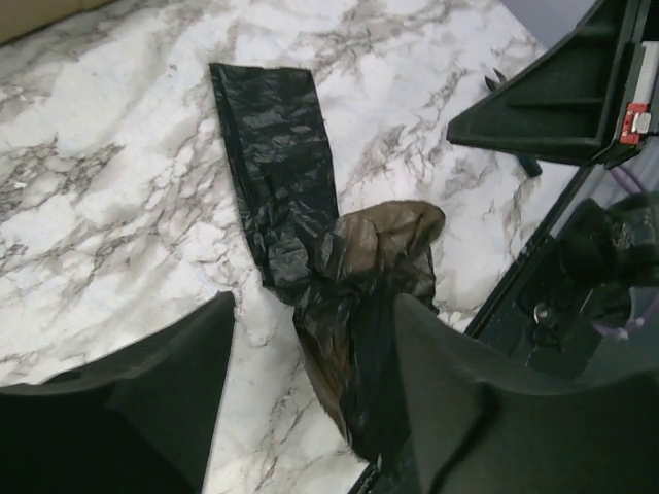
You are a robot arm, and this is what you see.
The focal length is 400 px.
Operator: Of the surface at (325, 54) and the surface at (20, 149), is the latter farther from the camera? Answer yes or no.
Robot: No.
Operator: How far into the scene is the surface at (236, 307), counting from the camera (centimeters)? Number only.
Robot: 37.6
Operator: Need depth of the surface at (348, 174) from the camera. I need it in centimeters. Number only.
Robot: 44.7
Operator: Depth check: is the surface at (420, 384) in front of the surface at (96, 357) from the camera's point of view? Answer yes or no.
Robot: Yes.
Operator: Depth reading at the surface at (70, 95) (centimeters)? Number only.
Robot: 38.1
